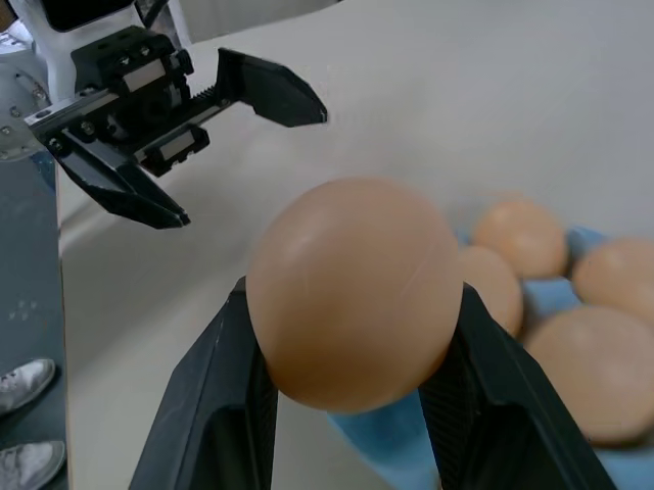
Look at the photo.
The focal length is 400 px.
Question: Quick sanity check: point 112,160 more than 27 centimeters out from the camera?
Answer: no

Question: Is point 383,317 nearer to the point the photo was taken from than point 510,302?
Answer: yes

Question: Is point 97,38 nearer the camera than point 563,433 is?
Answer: no

